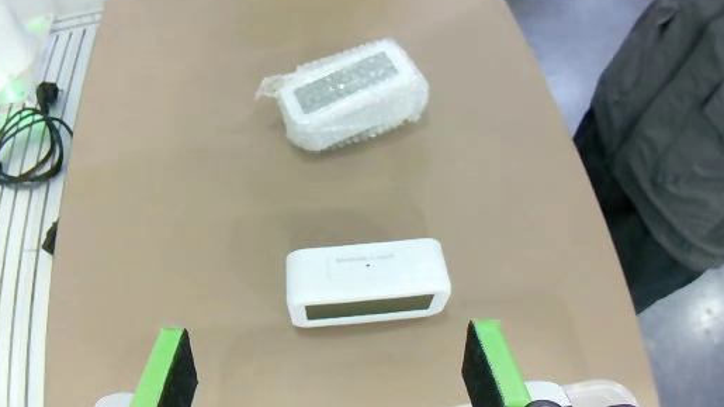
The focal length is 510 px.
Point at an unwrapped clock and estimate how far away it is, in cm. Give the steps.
Position in the image: (369, 280)
Edge pixels: (286, 290), (447, 276)
Size in the image = √((447 - 286)² + (290 - 276)²) = 162 px
Physical size ≈ 13.1 cm
Distance = focal length · physical size / size in the image = 510 · 13.1 / 162 = 41.2 cm
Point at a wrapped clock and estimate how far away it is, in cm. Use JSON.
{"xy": [349, 93], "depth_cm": 51.8}
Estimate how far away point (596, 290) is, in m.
0.461
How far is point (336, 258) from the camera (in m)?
0.417
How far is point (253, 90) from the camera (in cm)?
60.7
